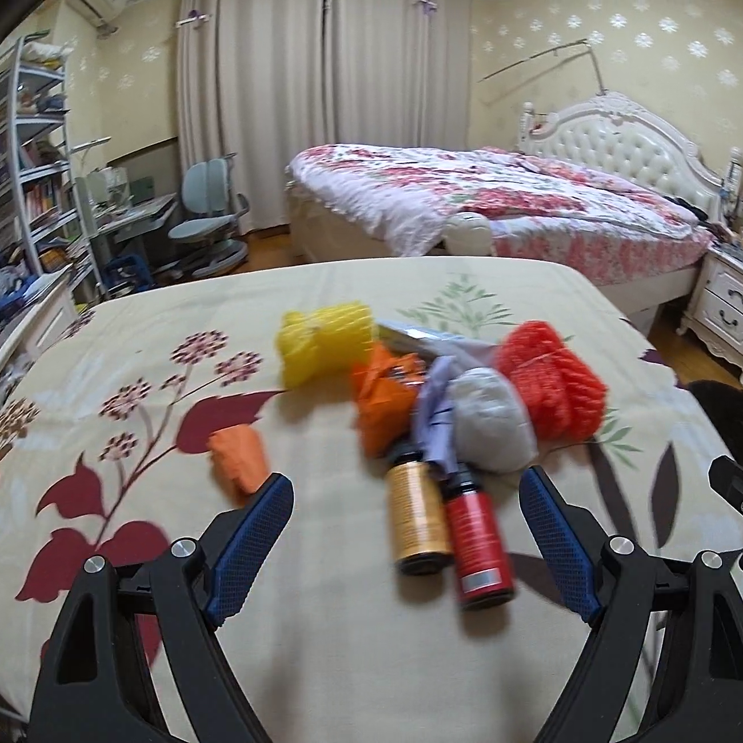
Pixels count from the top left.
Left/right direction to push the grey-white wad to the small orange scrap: left.
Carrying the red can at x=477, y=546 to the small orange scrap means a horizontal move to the left in the frame.
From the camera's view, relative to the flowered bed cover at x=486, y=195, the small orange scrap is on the left.
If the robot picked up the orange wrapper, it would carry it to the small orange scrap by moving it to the left in the frame.
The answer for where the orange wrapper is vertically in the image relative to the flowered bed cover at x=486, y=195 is down.
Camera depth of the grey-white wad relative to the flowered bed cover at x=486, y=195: closer.
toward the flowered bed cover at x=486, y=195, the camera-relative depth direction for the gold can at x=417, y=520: farther
